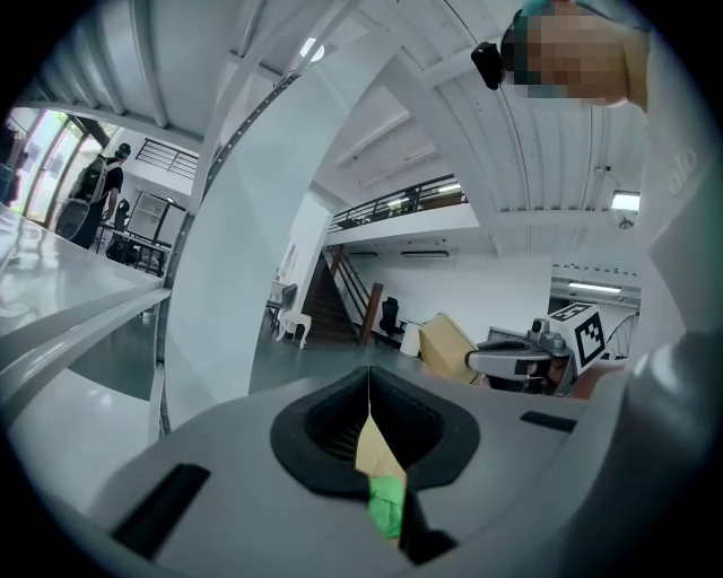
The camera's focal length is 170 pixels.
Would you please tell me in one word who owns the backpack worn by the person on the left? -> Unknown
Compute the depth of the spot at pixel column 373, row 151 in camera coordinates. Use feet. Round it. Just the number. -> 14
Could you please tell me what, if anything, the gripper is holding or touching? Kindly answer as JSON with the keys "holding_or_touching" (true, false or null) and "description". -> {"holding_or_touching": true, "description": "a thin tan item with a bright green part, between the dark gripper fingers"}
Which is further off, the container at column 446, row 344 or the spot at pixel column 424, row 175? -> spot at pixel column 424, row 175
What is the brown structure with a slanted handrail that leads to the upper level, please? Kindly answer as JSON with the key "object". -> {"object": "staircase"}
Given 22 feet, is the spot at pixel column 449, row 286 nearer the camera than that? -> Yes
